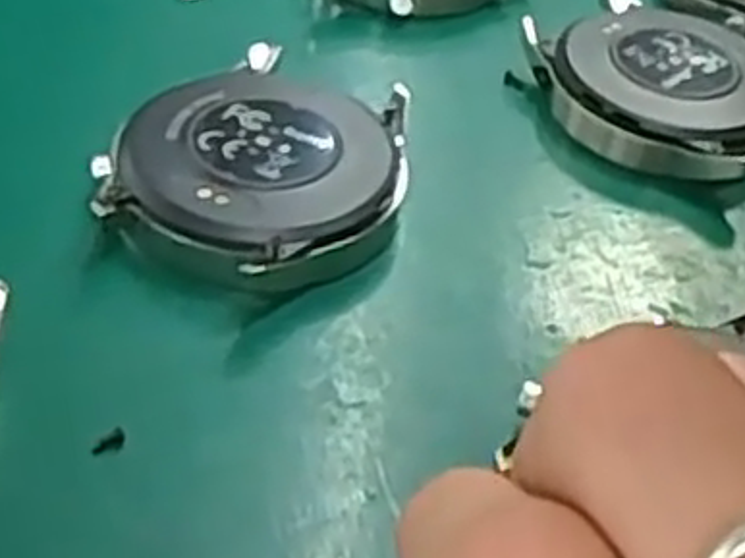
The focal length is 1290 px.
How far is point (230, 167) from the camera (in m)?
0.198
